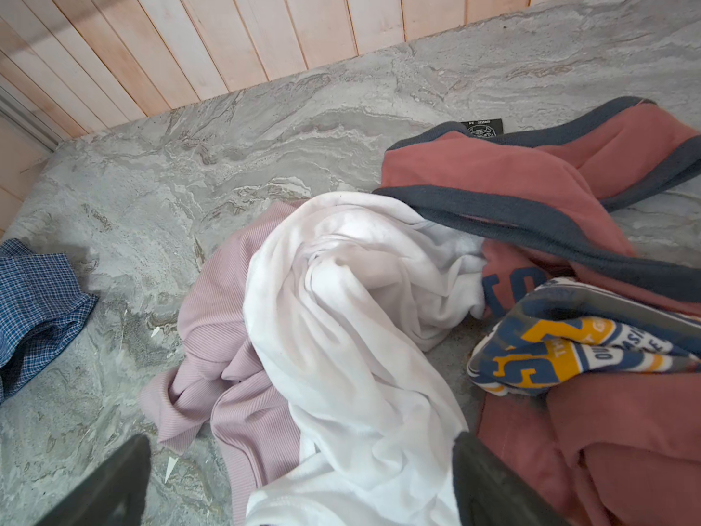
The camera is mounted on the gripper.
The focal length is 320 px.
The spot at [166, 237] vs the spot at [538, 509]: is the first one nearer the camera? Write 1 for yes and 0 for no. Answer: 0
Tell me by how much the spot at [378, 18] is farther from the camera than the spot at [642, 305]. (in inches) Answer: The spot at [378, 18] is 10.0 in farther back.
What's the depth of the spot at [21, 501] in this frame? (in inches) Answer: About 10.9 in from the camera.
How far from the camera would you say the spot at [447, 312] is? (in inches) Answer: It's 9.4 in away.
